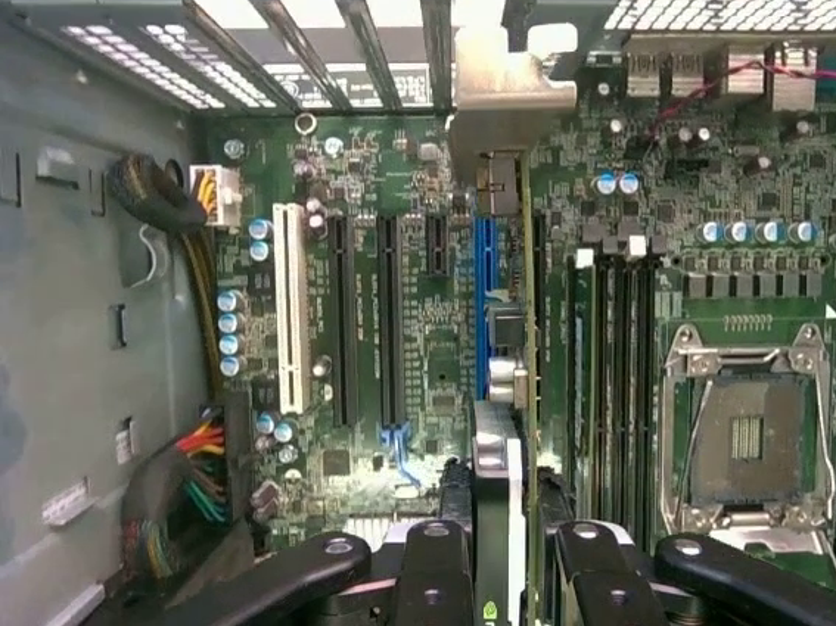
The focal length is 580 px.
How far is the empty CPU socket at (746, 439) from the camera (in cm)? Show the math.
True size ≈ 7.7 cm
Opposite edges: (745, 345), (748, 515)
Size in the image = sqrt((748 - 745)^2 + (515 - 345)^2) = 170 px
Distance from the camera = focal length * true size / size in the image = 580 * 7.7 / 170 = 26.3 cm
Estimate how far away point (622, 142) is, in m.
0.247
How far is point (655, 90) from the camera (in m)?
0.229
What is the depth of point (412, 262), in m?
0.249
